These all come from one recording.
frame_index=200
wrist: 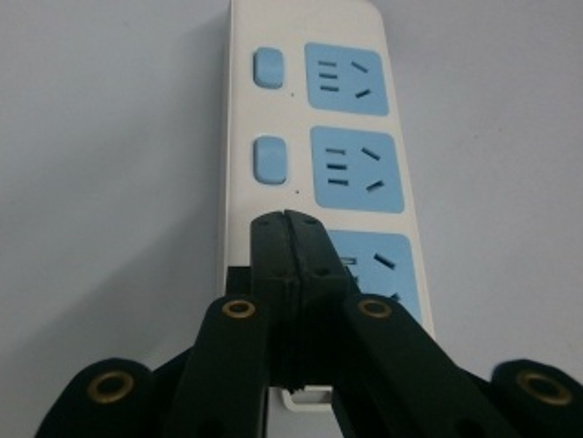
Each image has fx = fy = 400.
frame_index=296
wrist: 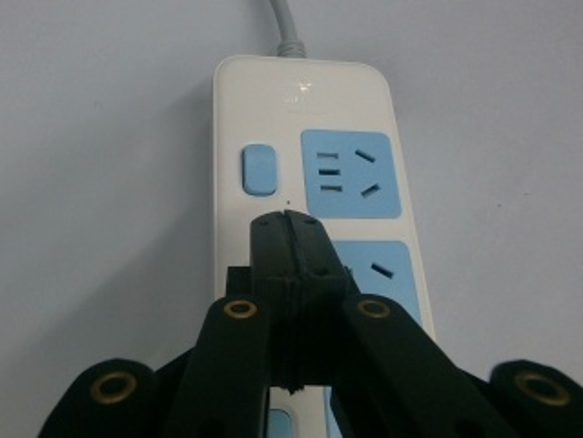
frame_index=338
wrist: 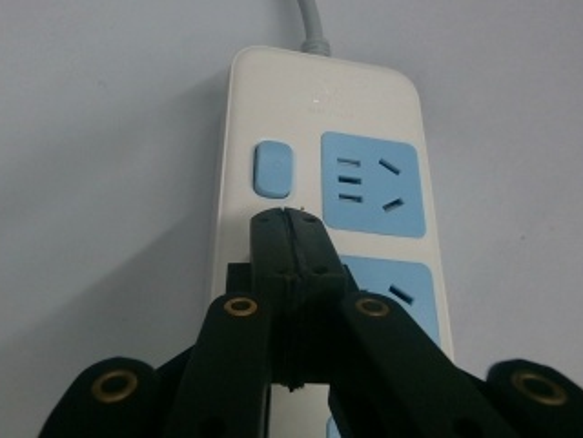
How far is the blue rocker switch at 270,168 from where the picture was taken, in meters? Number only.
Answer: 0.121
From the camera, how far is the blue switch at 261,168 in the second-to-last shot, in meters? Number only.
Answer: 0.136
